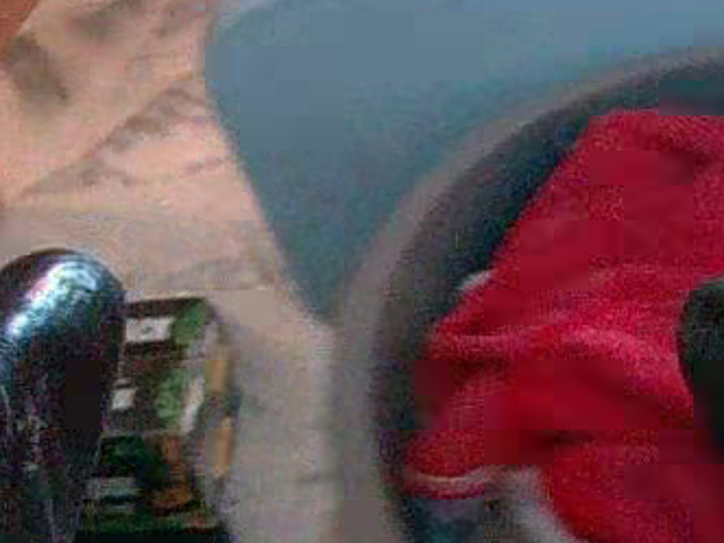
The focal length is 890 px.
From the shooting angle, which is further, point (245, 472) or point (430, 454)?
point (245, 472)

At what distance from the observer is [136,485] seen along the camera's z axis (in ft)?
2.63

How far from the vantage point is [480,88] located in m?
0.36

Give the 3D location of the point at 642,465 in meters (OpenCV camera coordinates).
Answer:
(0.055, 0.038, 0.174)

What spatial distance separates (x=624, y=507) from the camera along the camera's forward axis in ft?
0.57

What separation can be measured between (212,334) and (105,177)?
503 millimetres

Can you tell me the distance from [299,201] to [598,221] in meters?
0.13

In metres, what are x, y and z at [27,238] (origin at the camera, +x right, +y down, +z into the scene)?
(-0.467, -0.045, 1.216)

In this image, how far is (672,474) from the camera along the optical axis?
171mm

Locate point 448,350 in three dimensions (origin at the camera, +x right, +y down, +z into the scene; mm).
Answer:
(23, 21, 236)

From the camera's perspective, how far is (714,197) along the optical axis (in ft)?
0.96

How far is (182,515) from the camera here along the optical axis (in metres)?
0.83

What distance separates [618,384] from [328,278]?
0.22 metres

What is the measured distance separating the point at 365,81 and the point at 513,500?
20.2cm

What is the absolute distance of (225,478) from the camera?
2.873ft

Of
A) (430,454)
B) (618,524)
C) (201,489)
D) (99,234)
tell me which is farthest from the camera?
(99,234)

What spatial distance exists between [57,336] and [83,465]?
1.6 centimetres

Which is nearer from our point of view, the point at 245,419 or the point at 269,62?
the point at 269,62

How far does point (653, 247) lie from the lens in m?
0.28

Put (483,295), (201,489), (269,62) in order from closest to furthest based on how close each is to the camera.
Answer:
(483,295) < (269,62) < (201,489)

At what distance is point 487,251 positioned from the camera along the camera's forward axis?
0.33 metres

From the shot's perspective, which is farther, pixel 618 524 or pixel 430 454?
pixel 430 454

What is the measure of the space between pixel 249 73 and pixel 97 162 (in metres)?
1.04
